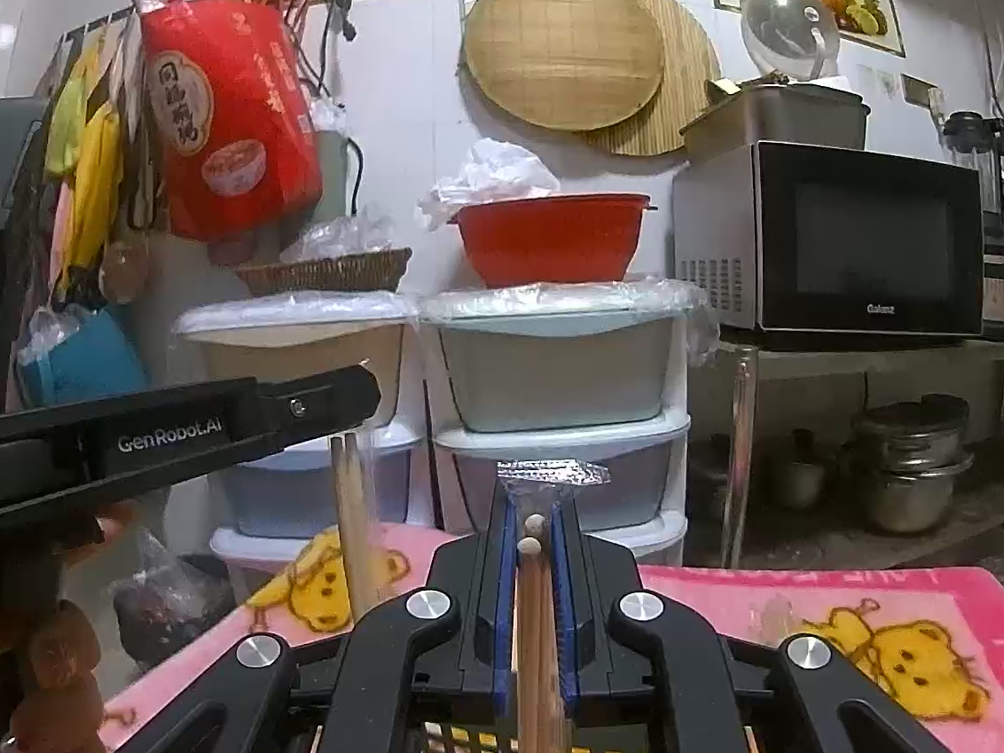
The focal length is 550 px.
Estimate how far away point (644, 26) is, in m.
0.91
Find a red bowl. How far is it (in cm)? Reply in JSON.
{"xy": [563, 236], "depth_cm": 68.1}
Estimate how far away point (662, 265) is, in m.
1.01
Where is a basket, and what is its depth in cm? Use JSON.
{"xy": [381, 268], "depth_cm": 71.8}
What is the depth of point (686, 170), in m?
0.92
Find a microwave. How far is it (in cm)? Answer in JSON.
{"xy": [810, 239], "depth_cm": 65.0}
